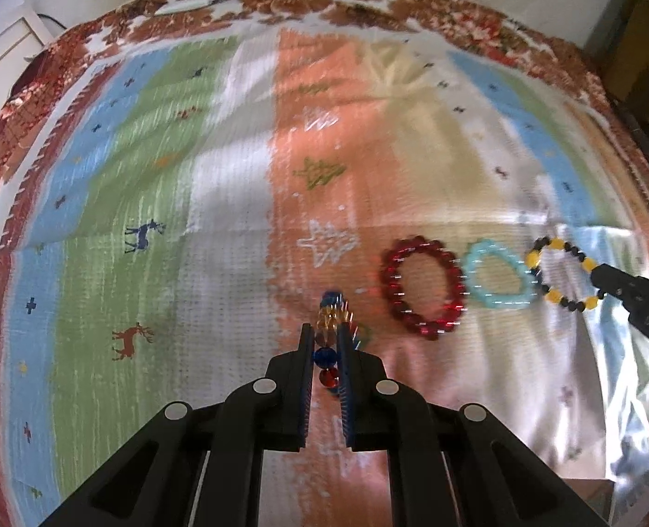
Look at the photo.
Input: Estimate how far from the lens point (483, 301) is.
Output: 19.2 cm
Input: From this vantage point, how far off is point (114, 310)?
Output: 16.1 cm
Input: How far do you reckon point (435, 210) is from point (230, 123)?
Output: 21.0 cm
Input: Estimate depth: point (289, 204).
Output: 21.3 cm
